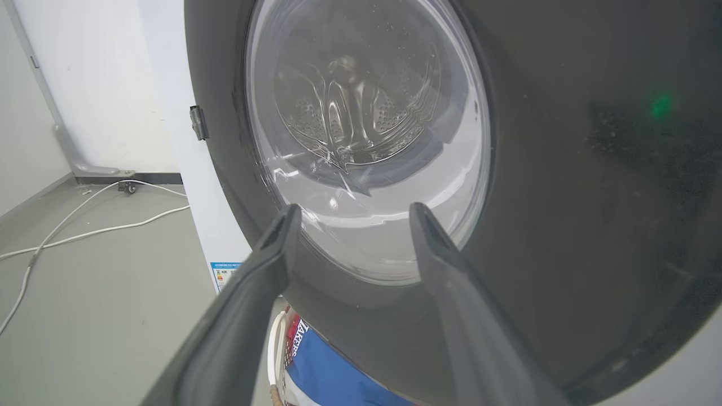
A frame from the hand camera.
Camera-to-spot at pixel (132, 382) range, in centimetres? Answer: 49.1 cm.
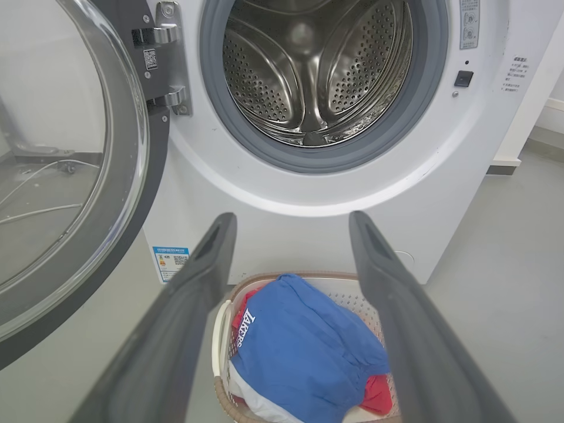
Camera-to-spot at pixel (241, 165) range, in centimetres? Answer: 48.1 cm.
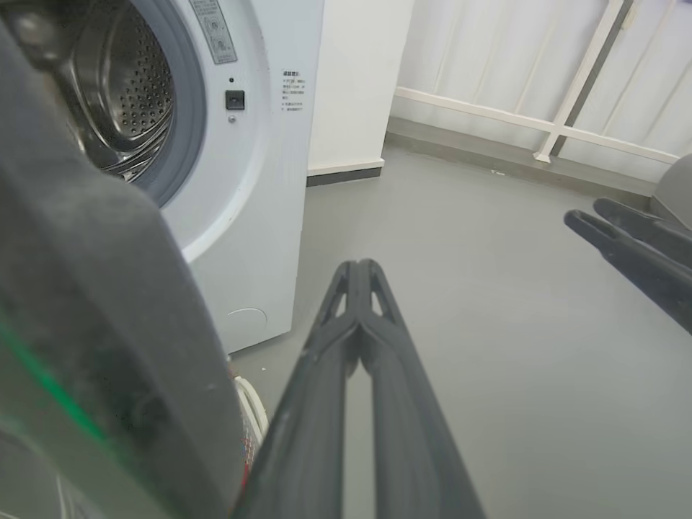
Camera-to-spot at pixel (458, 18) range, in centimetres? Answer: 154.9 cm.
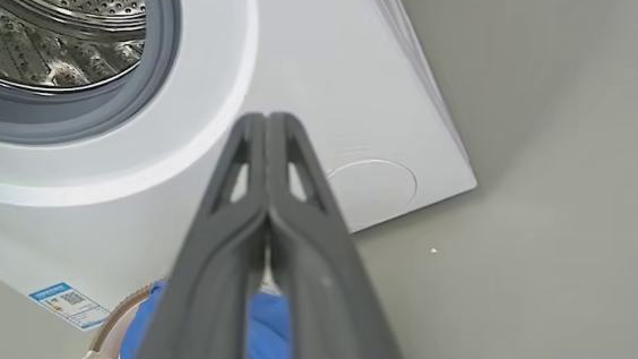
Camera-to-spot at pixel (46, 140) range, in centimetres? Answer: 58.3 cm.
